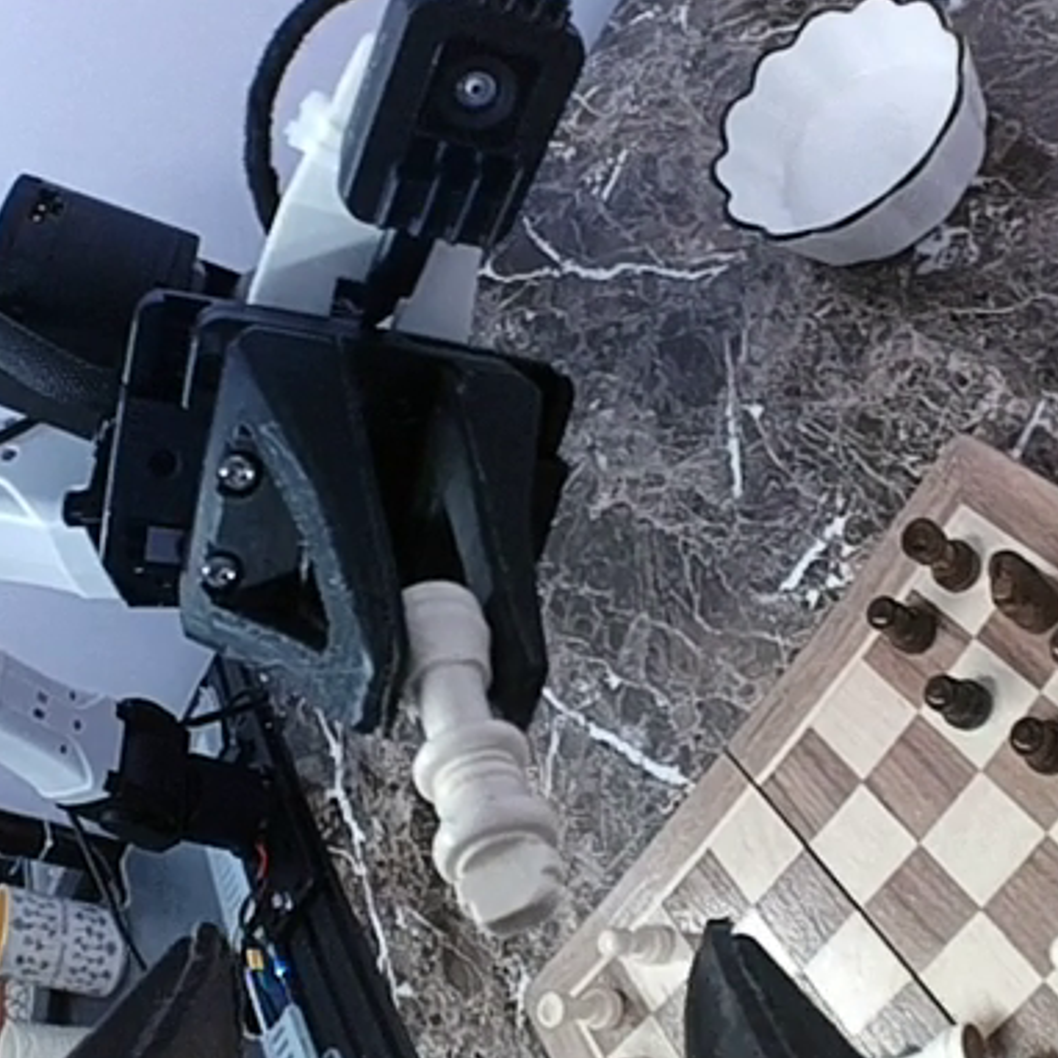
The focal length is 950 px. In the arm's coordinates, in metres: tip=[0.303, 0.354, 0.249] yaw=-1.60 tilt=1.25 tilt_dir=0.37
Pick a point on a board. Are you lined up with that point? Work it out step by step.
Board: pixel (907, 868)
Going straight down, the gripper lands at: (1055, 975)
Gap right in the picture ≈ -0.041 m
Gap up in the picture ≈ 0.045 m
Picture right, in the arm's axes = (cos(yaw), sin(yaw)) = (cos(-1.60), sin(-1.60)) = (-0.029, -1.000)
Picture up, in the arm's axes = (-sin(yaw), cos(yaw)) = (1.000, -0.029)
Move = gap right × picture right + gap up × picture up = -0.041 × (-0.029, -1.000) + 0.045 × (1.000, -0.029) = (0.046, 0.040) m
New position = tip + move = (0.303, 0.354) + (0.046, 0.040) = (0.349, 0.394) m
Length of the move = √(0.046² + 0.040²) = 0.061 m
Lined up (within 0.02 m)? 0.061 ≥ 0.02, so no
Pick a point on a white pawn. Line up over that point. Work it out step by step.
White pawn: pixel (599, 1006)
Going straight down, the gripper lands at: (1055, 975)
Gap right in the picture ≈ -0.168 m
Gap up in the picture ≈ 0.019 m, ignoring height (the point only appears below the landing spot because of the viewpoint)
Picture right, in the arm's axes = (cos(yaw), sin(yaw)) = (cos(-1.60), sin(-1.60)) = (-0.029, -1.000)
Picture up, in the arm's axes = (-sin(yaw), cos(yaw)) = (1.000, -0.029)
Move = gap right × picture right + gap up × picture up = -0.168 × (-0.029, -1.000) + 0.019 × (1.000, -0.029) = (0.024, 0.167) m
New position = tip + move = (0.303, 0.354) + (0.024, 0.167) = (0.327, 0.521) m
Length of the move = √(0.024² + 0.167²) = 0.169 m
Lined up before the move (within 0.02 m)? 0.169 ≥ 0.02, so no
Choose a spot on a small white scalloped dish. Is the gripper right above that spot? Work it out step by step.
Small white scalloped dish: pixel (851, 156)
Going straight down, the gripper lands at: (1055, 975)
Gap right in the picture ≈ 0.021 m, ignoring height (the point only appears left of the landing spot because of the viewpoint)
Gap up in the picture ≈ 0.357 m
Picture right, in the arm's axes = (cos(yaw), sin(yaw)) = (cos(-1.60), sin(-1.60)) = (-0.029, -1.000)
Picture up, in the arm's axes = (-sin(yaw), cos(yaw)) = (1.000, -0.029)
Move = gap right × picture right + gap up × picture up = 0.021 × (-0.029, -1.000) + 0.357 × (1.000, -0.029) = (0.356, -0.031) m
New position = tip + move = (0.303, 0.354) + (0.356, -0.031) = (0.659, 0.323) m
Length of the move = √(0.356² + (-0.031)²) = 0.357 m
Lined up (within 0.02 m)? 0.357 ≥ 0.02, so no
